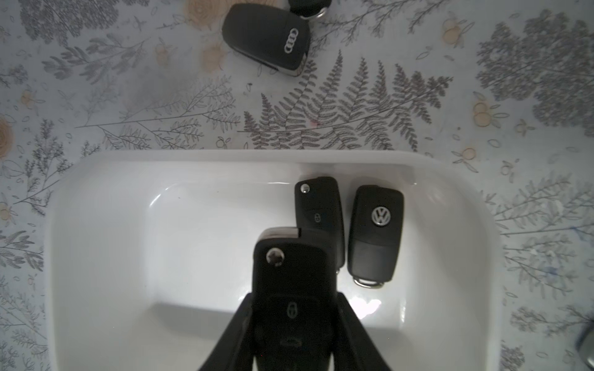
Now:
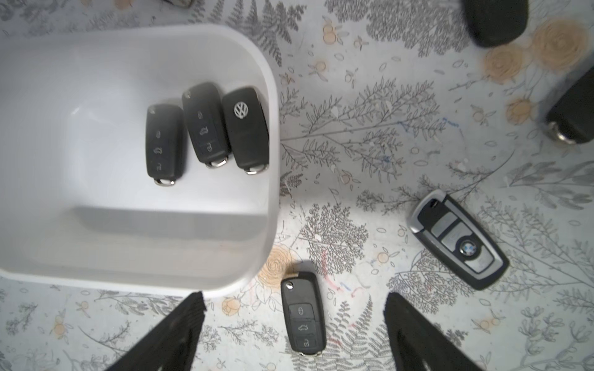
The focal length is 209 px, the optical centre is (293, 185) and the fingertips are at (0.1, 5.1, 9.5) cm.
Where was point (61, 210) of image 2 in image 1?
[140, 312]
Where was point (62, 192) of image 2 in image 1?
[140, 290]
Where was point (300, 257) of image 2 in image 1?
out of view
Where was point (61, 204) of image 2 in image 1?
[139, 305]
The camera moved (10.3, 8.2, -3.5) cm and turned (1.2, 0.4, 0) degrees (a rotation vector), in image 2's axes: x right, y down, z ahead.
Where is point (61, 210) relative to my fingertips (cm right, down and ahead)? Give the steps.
In image 1: (140, 312)
Lens distortion: small
Without the rotation = (140, 312) rotated by (-1.2, -0.4, 0) degrees = (136, 319)
Shift in y = 319 − 210 = 109 px
Pixels from centre = 319 − 185 = 134 px
Depth = (focal length × move down − pixels from centre × move ahead) / shift = (209 × 8.2 − 134 × (-3.5)) / 109 = (1713.8 − (-469)) / 109 = 2182.8 / 109 = 20.0 cm
Right of the camera ≈ -22.4 cm
Down from the camera ≈ 2.2 cm
Offset = (right, down, depth) − fingertips = (-22.4, 2.2, 20.0) − (0.1, 5.1, 9.5) = (-22.5, -2.9, 10.5) cm
Is that point where the fingertips would close? no
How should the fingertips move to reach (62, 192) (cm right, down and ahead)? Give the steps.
In image 1: (140, 290)
Lens distortion: small
Without the rotation = (140, 290) rotated by (-1.2, -0.4, 0) degrees = (136, 296)
Shift in y = 296 − 192 = 104 px
Pixels from centre = 296 − 185 = 111 px
Depth = (focal length × move down − pixels from centre × move ahead) / shift = (209 × 8.2 − 111 × (-3.5)) / 104 = (1713.8 − (-388.5)) / 104 = 2102.3 / 104 = 20.2 cm
Right of the camera ≈ -22.5 cm
Down from the camera ≈ 0.6 cm
Offset = (right, down, depth) − fingertips = (-22.5, 0.6, 20.2) − (0.1, 5.1, 9.5) = (-22.6, -4.5, 10.7) cm
Is that point where the fingertips would close? no
